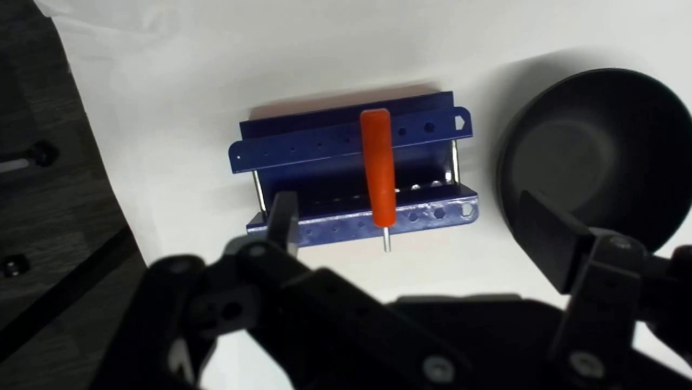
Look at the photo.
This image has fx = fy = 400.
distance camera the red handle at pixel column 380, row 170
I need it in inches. 11.1 in.
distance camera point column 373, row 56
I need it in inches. 14.4 in.
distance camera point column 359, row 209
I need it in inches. 13.2 in.
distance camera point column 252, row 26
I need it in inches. 14.4 in.
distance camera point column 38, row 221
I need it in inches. 52.0 in.
